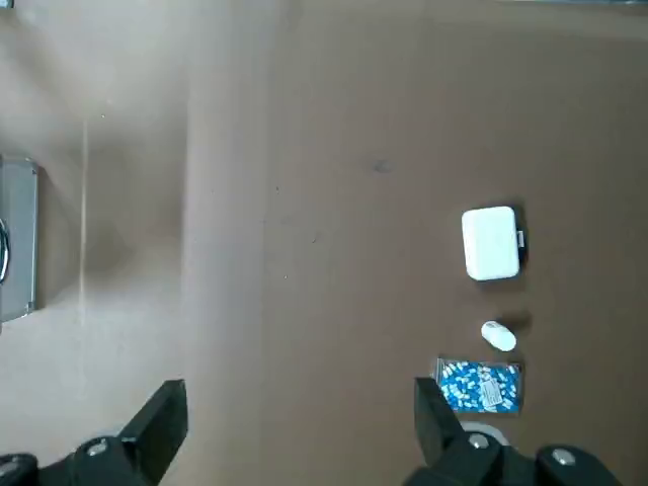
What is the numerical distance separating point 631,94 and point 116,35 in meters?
0.808

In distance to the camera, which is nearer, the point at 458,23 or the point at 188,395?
the point at 458,23

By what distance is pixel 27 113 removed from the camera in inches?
24.36

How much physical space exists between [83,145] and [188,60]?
0.216m

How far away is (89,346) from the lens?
2.105 feet

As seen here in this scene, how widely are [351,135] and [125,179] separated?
1.207 ft

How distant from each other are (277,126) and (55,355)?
1.728ft

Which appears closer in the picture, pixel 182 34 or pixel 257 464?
pixel 182 34

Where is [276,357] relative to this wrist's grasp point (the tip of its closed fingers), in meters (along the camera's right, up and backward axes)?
(-0.070, -0.130, -0.482)

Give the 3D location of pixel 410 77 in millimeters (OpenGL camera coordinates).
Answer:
(133, 261, -608)

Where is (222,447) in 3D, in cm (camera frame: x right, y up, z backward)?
(-17.2, -33.7, -64.8)

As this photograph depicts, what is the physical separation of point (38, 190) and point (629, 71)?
37.40 inches

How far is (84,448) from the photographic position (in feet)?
0.312

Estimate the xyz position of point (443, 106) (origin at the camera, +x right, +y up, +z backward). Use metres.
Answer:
(0.185, 0.216, -0.610)

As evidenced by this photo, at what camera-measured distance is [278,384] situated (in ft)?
2.101

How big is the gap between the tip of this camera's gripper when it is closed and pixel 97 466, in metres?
0.080

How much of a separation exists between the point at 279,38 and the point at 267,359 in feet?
1.672

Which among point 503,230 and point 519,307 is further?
point 519,307

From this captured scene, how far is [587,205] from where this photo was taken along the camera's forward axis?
2.025 ft

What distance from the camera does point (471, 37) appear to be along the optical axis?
604 millimetres

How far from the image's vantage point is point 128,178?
2.043 ft

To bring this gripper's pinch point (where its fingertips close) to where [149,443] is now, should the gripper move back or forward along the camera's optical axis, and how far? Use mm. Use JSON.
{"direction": "back", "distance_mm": 45}

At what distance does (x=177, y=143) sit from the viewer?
2.028 ft

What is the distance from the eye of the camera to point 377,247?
62.5 cm

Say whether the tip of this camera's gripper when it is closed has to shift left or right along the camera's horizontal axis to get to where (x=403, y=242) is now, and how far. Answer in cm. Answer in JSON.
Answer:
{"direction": "right", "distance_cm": 13.3}
